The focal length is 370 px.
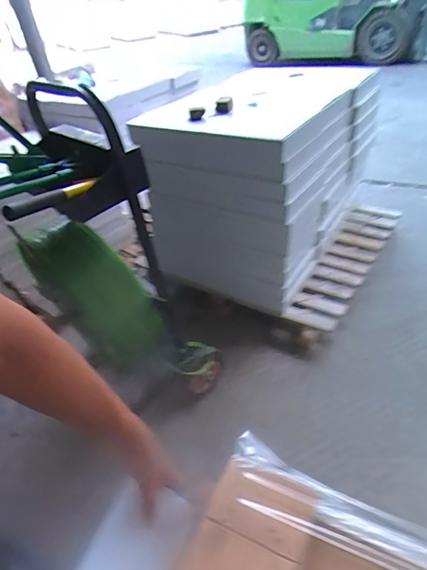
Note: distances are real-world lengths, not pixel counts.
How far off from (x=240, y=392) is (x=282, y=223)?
652mm

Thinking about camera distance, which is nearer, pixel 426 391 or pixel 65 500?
pixel 65 500

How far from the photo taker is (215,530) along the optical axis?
0.941ft

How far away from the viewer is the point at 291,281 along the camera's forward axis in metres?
1.366

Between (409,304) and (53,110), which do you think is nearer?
(409,304)

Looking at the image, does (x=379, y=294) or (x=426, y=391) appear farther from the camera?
(x=379, y=294)

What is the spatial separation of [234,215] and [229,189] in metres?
0.096

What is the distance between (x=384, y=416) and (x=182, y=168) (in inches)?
44.34

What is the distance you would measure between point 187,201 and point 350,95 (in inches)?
29.10

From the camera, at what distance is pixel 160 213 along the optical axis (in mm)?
1561

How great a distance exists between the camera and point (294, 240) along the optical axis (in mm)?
1490

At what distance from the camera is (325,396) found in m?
1.323

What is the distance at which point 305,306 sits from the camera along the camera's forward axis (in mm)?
1457

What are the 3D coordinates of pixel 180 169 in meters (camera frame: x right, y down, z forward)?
(-0.123, -0.434, 1.399)

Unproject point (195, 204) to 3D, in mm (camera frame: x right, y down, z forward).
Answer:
(-68, -308, 1433)

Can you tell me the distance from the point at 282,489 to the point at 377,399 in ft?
3.814

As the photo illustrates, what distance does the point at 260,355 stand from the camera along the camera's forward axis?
1.479 meters

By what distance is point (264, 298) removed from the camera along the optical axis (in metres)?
1.460

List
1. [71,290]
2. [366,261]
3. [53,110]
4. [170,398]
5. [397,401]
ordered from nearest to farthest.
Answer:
[71,290] → [397,401] → [170,398] → [366,261] → [53,110]

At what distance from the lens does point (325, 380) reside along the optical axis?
4.448 ft

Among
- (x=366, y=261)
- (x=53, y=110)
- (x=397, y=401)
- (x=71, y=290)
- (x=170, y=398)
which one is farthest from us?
(x=53, y=110)

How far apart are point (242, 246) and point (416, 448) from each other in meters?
0.867

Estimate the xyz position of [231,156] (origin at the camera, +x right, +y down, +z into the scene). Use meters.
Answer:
(0.060, -0.418, 1.215)
